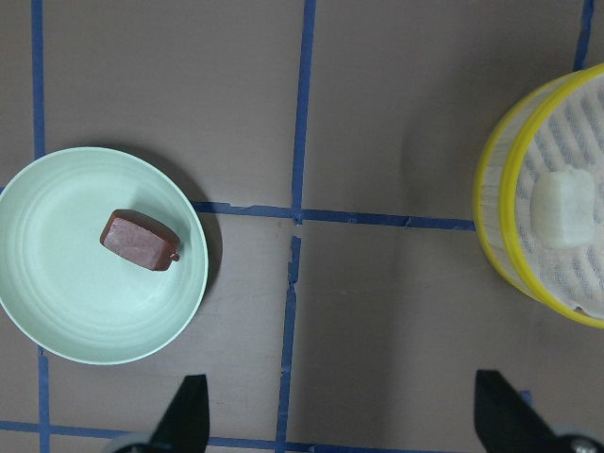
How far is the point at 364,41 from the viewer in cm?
39.2

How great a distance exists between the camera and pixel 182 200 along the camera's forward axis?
38.7 centimetres

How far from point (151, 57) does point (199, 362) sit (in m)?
0.294

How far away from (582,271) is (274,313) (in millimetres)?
267

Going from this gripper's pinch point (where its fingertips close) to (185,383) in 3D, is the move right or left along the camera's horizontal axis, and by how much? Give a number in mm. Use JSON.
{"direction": "left", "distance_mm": 51}

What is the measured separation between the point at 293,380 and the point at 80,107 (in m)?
0.330

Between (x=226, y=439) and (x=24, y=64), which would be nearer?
(x=24, y=64)

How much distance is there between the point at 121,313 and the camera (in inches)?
16.69

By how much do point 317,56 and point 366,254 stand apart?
0.188 m

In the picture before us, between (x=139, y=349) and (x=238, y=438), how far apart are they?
0.139 m

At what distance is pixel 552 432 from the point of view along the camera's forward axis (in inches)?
4.47

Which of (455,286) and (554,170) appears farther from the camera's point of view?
(455,286)

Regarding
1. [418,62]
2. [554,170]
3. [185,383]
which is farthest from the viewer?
[418,62]

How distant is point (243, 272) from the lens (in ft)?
1.390

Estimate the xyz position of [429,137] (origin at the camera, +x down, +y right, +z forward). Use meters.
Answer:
(-0.084, 0.116, 0.405)

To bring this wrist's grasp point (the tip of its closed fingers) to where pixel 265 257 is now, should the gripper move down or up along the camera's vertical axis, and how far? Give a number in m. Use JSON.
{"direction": "up", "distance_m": 0.030}

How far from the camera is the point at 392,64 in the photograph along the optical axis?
39.5 centimetres

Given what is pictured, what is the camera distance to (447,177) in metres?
0.410

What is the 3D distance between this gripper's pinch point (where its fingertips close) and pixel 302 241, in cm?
26.3

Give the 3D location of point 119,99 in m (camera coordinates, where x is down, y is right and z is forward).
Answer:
(-0.118, -0.169, 0.400)

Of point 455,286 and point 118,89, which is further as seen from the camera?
point 455,286

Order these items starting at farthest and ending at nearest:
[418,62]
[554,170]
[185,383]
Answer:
[418,62], [554,170], [185,383]

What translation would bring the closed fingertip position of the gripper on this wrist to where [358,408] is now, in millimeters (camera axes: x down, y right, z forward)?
(125, 42, 284)

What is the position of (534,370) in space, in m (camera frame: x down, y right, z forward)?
(0.143, 0.231, 0.438)

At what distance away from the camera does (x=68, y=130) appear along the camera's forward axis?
0.404 meters

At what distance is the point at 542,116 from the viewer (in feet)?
1.104

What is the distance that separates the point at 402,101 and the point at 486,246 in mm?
155
